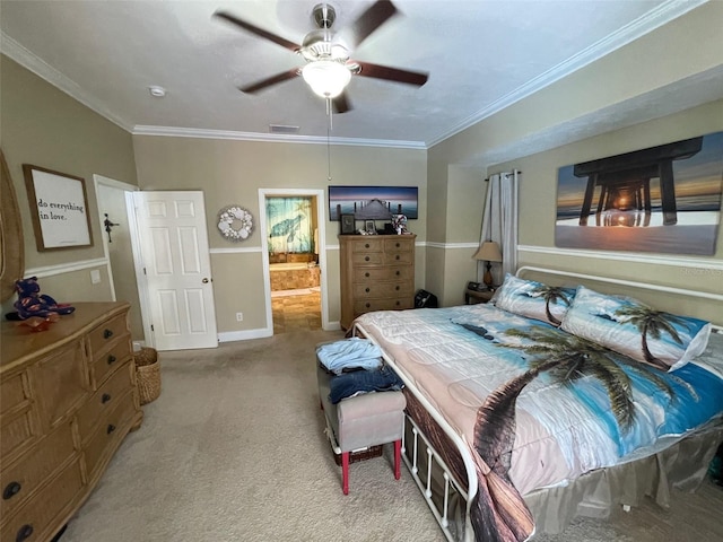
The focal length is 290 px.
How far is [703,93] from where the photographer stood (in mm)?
1849

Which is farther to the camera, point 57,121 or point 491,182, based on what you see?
point 491,182

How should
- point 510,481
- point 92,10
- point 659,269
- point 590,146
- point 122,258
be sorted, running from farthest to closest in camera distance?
point 122,258, point 590,146, point 659,269, point 92,10, point 510,481

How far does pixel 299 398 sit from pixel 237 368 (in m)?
1.04

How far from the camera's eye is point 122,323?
2242mm

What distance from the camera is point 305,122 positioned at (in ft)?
11.4

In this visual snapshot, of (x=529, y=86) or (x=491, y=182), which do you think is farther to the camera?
(x=491, y=182)

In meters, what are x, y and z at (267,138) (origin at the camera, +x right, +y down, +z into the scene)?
(-1.28, -1.80, 3.94)

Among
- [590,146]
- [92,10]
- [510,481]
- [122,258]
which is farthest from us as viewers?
[122,258]

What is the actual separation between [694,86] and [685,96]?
0.55 feet

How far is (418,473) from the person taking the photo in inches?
71.1

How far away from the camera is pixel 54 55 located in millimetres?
2051

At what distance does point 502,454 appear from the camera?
1230 mm

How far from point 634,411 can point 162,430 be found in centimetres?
317

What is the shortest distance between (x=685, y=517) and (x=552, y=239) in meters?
2.29

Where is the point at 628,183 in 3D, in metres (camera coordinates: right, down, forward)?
(2.23, -0.73, 2.43)

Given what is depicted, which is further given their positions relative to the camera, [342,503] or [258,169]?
[258,169]

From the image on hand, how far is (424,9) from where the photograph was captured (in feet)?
5.49

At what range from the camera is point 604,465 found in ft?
4.49

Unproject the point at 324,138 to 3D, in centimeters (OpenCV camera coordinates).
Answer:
(-52, -187, 411)

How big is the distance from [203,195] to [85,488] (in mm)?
3133

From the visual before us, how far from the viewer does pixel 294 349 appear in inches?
153

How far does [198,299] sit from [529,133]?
4269 mm
